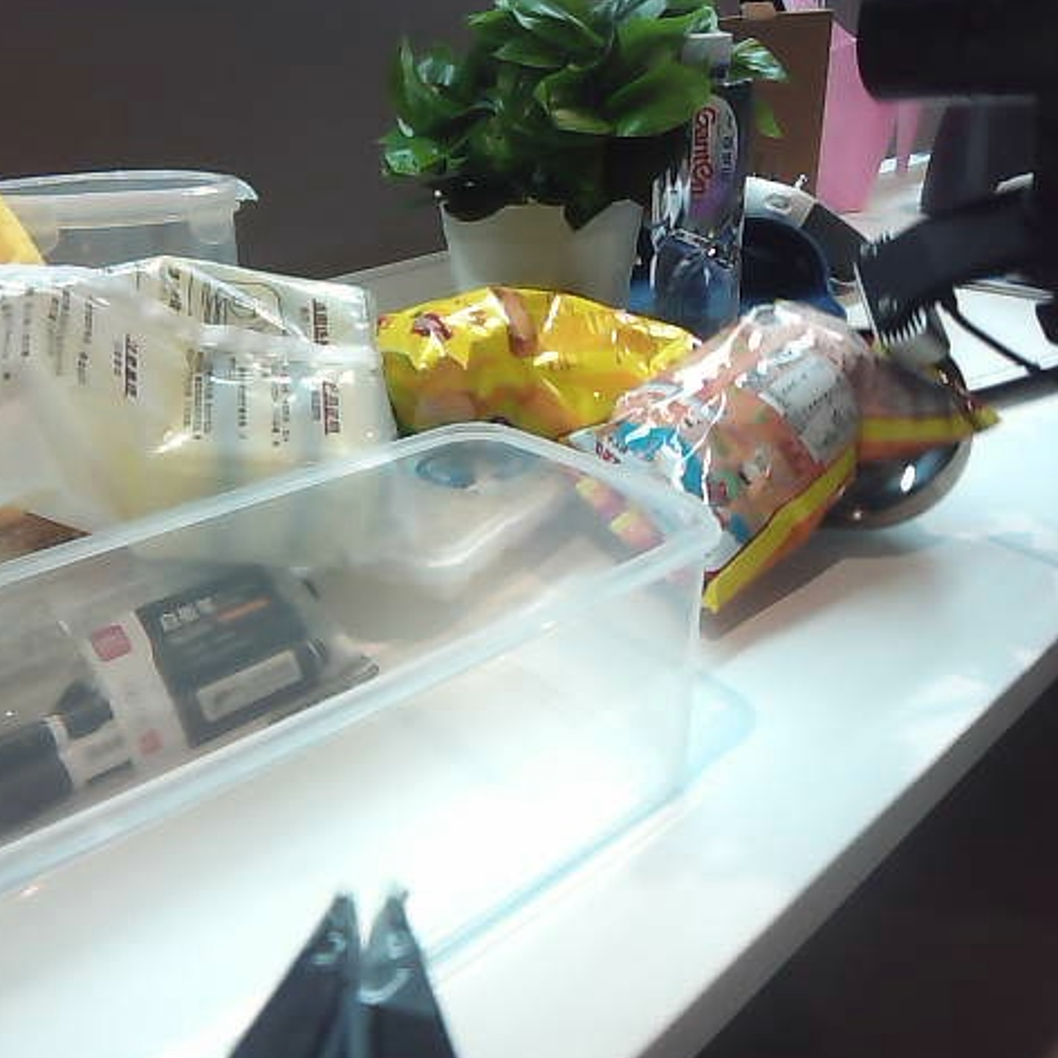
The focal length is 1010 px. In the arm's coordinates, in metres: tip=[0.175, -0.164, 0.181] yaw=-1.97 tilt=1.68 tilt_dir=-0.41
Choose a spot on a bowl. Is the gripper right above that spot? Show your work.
Bowl: at (904, 483)
Spot straight below the gripper: below the picture
Error right in the picture ≈ 0.204 m
Error up in the picture ≈ 0.376 m
Picture right, in the arm's axes = (cos(yaw), sin(yaw)) = (cos(-1.97), sin(-1.97)) = (-0.389, -0.921)
Picture up, in the arm's axes = (-sin(yaw), cos(yaw)) = (0.921, -0.389)
Move = error right × picture right + error up × picture up = 0.204 × (-0.389, -0.921) + 0.376 × (0.921, -0.389) = (0.267, -0.334) m
New position = tip + move = (0.175, -0.164) + (0.267, -0.334) = (0.442, -0.498) m
Distance to move = √(0.267² + (-0.334)²) = 0.428 m
Lined up (within 0.02 m)? 0.428 ≥ 0.02, so no
